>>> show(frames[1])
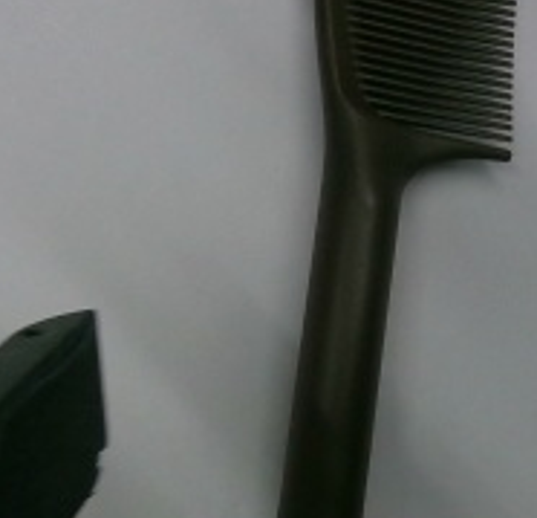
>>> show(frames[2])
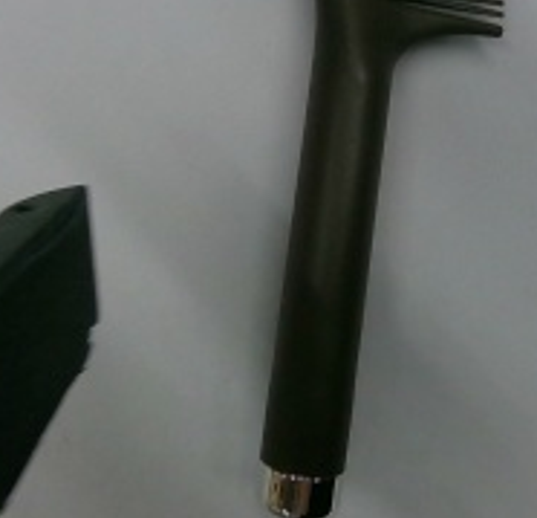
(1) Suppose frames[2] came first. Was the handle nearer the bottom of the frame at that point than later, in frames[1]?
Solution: no
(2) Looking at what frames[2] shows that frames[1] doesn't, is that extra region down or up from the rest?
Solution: down
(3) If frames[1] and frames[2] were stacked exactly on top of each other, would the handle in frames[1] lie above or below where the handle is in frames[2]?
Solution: below
